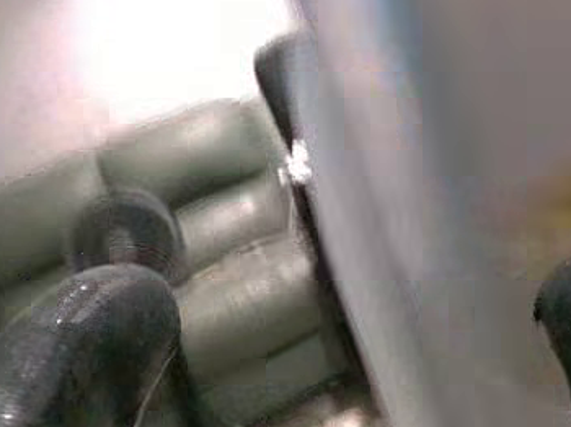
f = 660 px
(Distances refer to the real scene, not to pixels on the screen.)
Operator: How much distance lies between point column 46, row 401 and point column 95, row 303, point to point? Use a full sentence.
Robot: Point column 95, row 303 lies at a distance from point column 46, row 401 of about 0.018 metres.
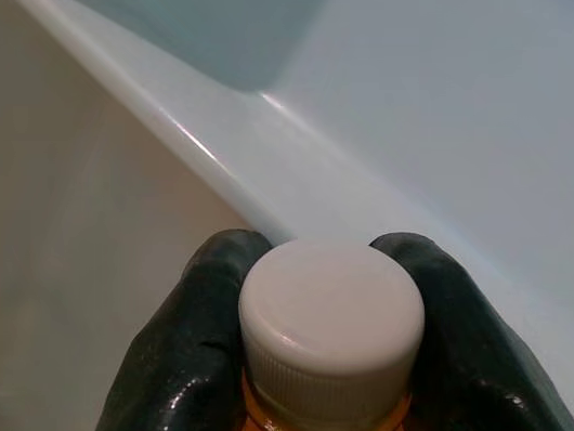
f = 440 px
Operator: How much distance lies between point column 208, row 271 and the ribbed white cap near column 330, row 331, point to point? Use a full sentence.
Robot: The ribbed white cap near column 330, row 331 lies at a distance from point column 208, row 271 of about 0.023 metres.
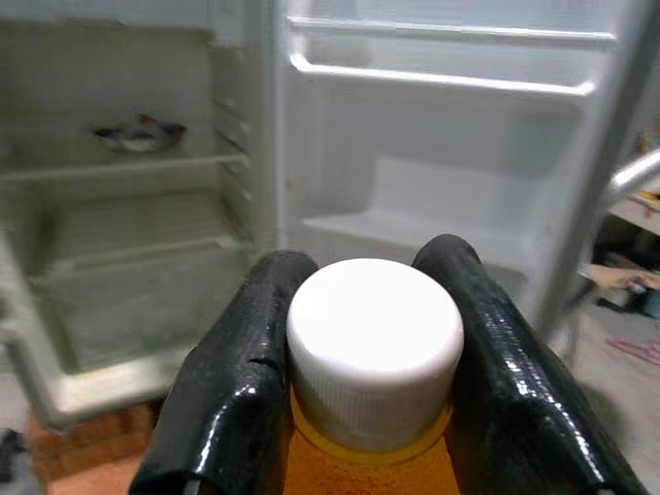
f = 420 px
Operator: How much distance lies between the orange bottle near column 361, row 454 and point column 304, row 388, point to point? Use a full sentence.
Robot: Point column 304, row 388 lies at a distance from the orange bottle near column 361, row 454 of about 0.015 metres.
